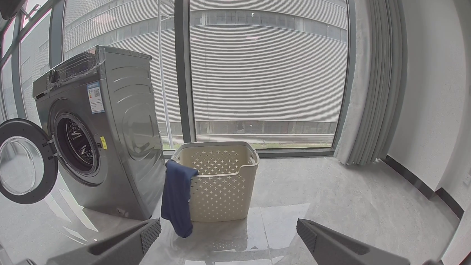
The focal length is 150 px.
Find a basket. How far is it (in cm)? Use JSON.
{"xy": [221, 190], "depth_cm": 59.9}
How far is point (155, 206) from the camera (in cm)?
77.3
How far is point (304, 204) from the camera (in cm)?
78.3
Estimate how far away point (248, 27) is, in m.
0.930
